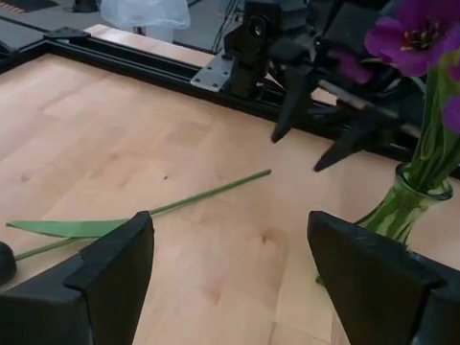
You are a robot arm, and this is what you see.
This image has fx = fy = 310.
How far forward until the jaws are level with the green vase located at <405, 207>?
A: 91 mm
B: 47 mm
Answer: A
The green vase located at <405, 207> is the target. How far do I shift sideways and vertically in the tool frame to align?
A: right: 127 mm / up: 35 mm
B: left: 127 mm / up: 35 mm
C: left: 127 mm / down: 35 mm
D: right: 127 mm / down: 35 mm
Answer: D
